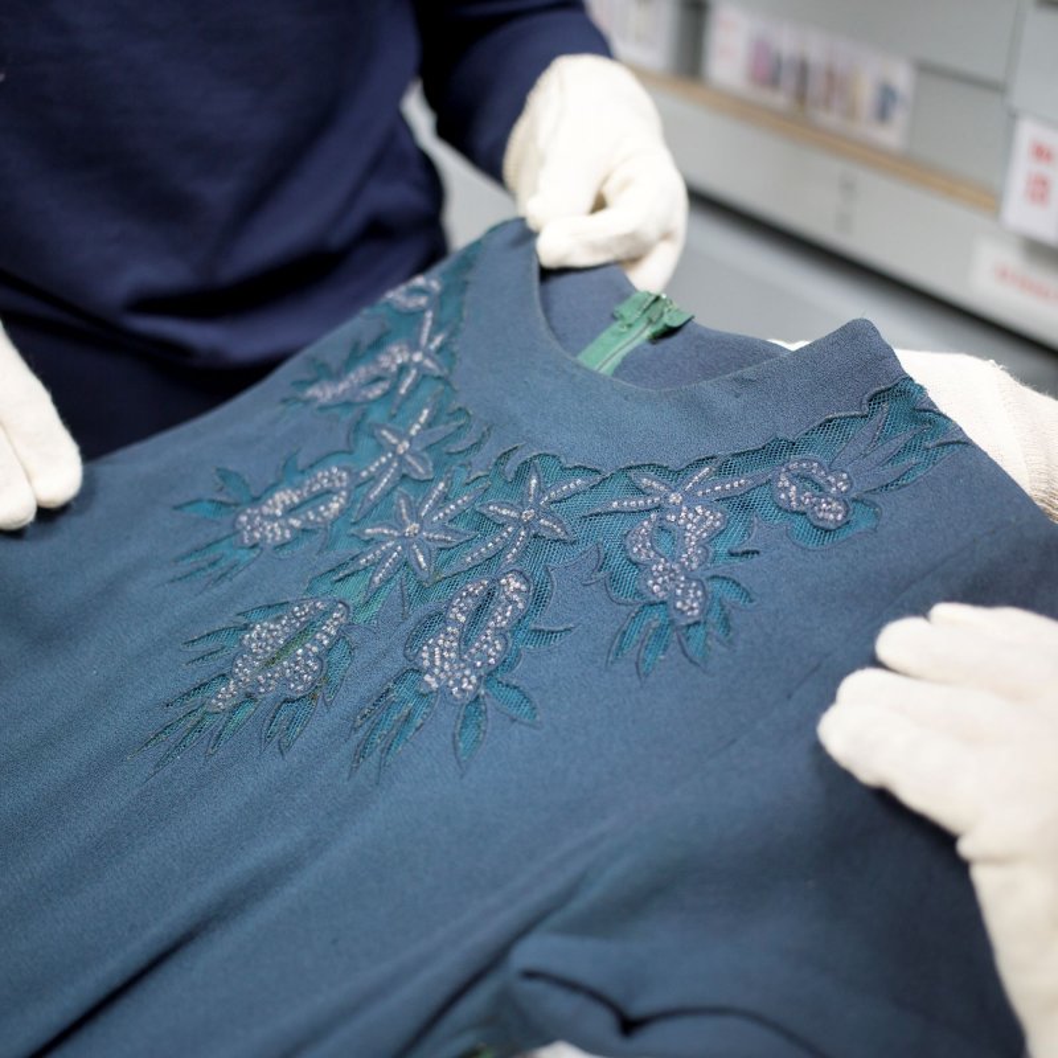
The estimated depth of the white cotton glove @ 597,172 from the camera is 92cm.
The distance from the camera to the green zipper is 80cm.
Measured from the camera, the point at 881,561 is 67cm away.
